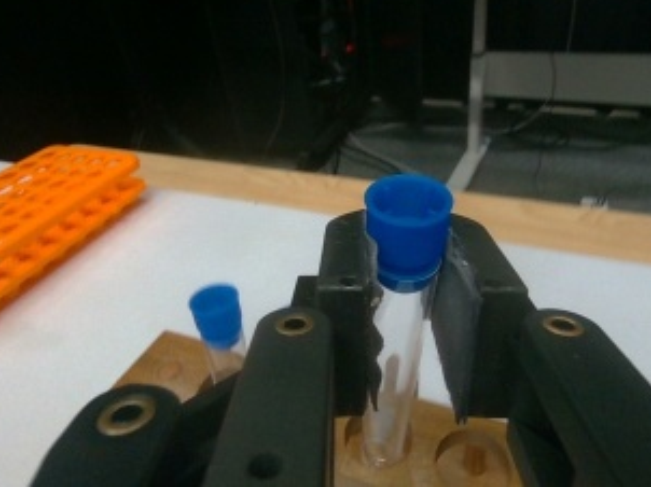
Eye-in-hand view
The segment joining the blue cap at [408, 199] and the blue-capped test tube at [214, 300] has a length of 3.8 in.
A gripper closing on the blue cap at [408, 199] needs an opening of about 0.5 in.
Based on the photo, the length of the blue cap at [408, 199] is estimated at 0.8 in.
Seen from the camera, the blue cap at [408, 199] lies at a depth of 3.3 in.
